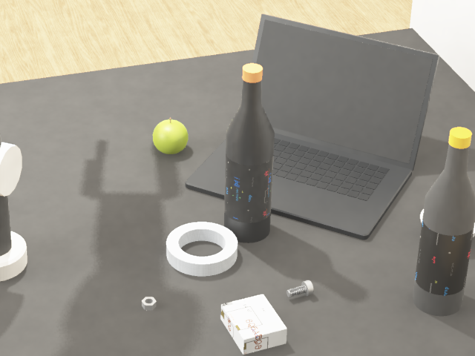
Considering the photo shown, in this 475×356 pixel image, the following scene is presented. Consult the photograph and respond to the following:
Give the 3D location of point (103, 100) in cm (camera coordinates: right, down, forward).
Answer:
(-25.6, -14.8, 245.5)

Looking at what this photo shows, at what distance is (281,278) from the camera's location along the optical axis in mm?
2004

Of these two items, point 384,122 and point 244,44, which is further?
point 244,44

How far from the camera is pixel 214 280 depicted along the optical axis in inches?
78.56

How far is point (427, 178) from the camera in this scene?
7.395 feet

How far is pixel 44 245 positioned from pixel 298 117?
0.54m

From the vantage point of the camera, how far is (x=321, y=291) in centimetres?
197.9

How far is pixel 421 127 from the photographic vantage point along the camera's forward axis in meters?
2.24

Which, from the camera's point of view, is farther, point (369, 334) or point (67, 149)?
point (67, 149)

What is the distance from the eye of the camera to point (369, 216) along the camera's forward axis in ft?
6.99

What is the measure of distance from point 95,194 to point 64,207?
0.06m

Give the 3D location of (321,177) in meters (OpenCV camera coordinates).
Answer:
(0.146, -0.001, 2.226)

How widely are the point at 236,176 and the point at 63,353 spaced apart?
395 millimetres

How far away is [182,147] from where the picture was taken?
89.81 inches

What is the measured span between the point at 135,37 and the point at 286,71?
2.37 metres

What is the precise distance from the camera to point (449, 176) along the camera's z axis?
1.83 m
